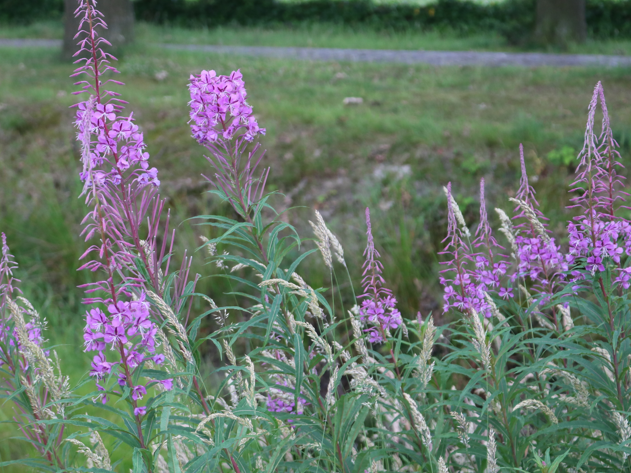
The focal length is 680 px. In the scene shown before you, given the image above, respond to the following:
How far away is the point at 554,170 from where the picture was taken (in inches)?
196

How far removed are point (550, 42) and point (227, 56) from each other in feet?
16.9

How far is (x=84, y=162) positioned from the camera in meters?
1.26

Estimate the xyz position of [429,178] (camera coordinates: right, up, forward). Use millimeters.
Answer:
(888, 455, 5384)

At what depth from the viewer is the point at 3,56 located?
11.4m

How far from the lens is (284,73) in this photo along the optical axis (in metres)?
8.87

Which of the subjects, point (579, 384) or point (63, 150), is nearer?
point (579, 384)

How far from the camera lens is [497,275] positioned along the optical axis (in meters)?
2.30

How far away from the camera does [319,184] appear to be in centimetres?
574

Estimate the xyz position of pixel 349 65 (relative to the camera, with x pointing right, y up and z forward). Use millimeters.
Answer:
(478, 2409, 9576)

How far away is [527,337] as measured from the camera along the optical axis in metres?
2.47

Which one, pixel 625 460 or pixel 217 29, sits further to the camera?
pixel 217 29

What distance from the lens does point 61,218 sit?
6.01 metres

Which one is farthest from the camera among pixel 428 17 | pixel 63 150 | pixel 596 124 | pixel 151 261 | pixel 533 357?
pixel 428 17

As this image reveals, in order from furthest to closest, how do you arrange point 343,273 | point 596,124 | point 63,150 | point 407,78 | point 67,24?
1. point 67,24
2. point 407,78
3. point 63,150
4. point 596,124
5. point 343,273

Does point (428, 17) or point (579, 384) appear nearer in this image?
point (579, 384)

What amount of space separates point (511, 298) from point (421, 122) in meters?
3.99

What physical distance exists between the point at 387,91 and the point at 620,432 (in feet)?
20.8

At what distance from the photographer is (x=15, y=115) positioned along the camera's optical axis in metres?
7.52

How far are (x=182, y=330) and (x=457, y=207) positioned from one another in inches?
35.9

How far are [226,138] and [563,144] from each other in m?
4.02

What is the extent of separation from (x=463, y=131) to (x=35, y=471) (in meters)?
4.46

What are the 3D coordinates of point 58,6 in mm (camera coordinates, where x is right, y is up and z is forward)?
(-7029, 6319, 18230)
